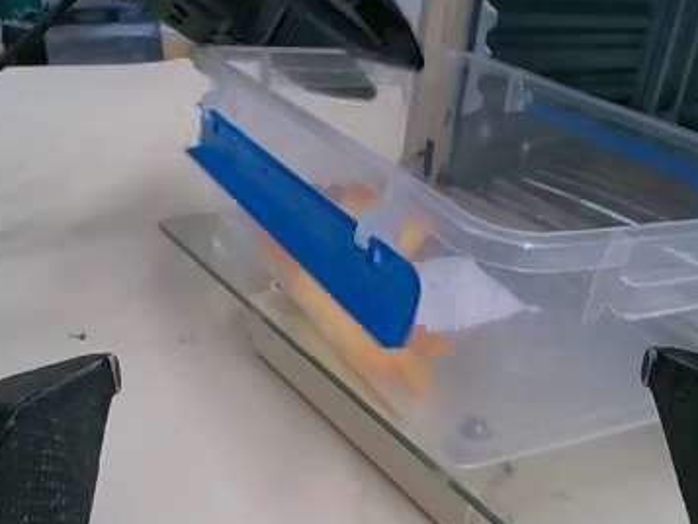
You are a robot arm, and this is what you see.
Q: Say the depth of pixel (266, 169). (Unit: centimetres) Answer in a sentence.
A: Its depth is about 25.4 centimetres.
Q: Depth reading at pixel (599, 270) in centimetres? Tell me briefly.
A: Roughly 18.7 centimetres from the viewpoint.
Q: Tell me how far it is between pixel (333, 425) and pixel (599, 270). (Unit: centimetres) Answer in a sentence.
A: My estimate is 12.3 centimetres.
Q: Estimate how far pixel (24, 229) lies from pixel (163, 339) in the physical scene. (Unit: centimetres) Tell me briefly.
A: About 12.9 centimetres apart.
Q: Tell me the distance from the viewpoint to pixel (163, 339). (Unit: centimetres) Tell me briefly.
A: Looks like 32.4 centimetres.
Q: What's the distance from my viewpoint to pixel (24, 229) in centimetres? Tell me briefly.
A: 40.2 centimetres, roughly.
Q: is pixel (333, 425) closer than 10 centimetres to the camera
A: no
